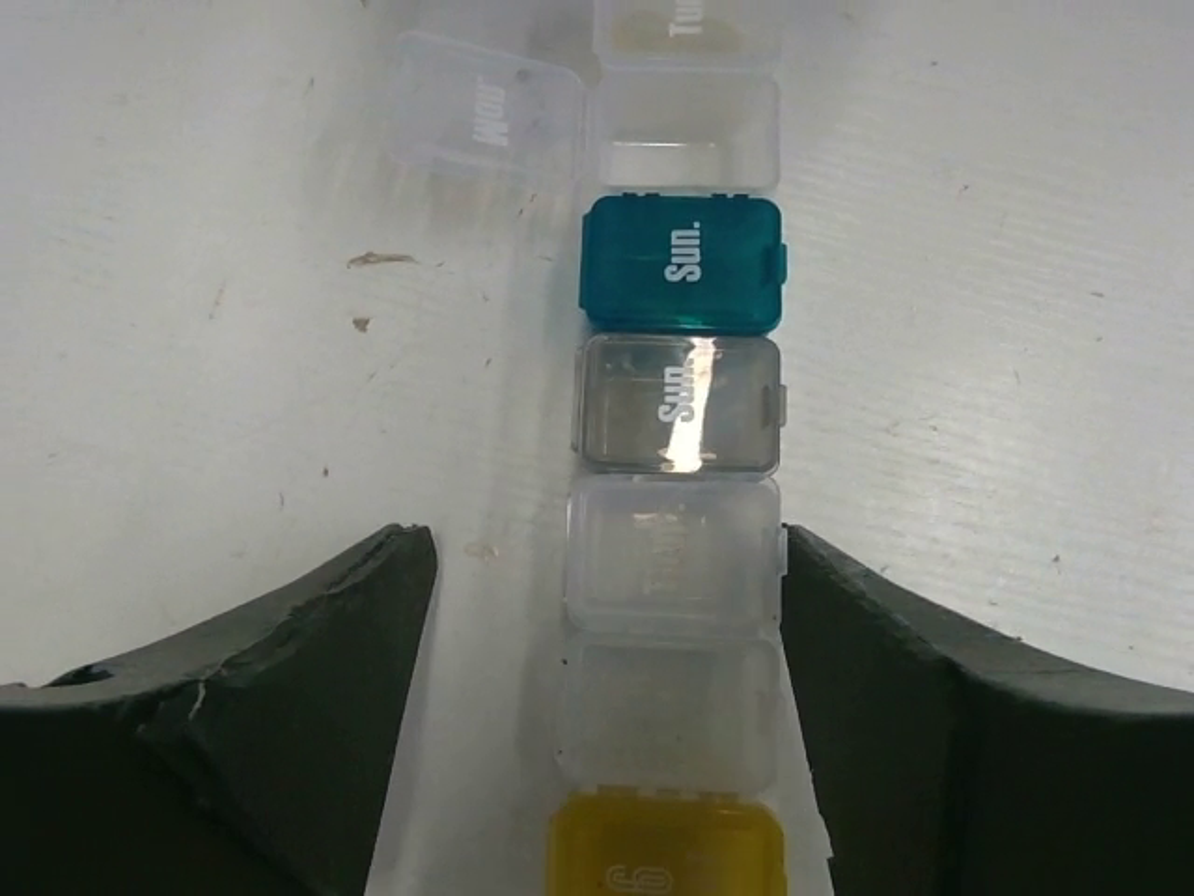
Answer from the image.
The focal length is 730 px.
how long is the thing, the teal-blue cube
Report lengths in cm. Tell me briefly.
=> 4 centimetres.
What's the distance to the teal-blue cube from the camera position? Report lengths in cm. Answer in a sentence.
=> I'd estimate 14 centimetres.
